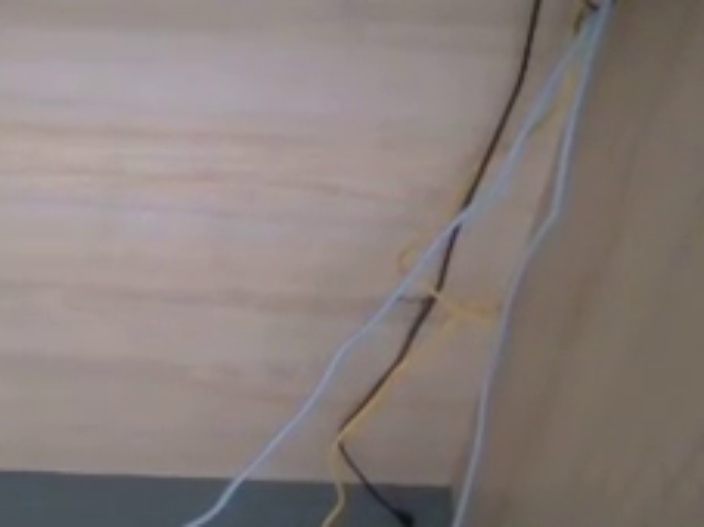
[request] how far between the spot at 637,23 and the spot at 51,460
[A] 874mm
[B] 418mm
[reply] A
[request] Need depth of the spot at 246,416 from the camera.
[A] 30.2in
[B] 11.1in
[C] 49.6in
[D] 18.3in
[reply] C
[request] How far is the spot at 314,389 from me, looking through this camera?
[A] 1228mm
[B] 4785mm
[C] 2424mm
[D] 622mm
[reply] A
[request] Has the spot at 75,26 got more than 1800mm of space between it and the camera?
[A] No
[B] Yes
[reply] A
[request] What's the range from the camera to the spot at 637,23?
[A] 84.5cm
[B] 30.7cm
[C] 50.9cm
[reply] A
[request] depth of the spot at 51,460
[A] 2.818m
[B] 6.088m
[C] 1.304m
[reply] C
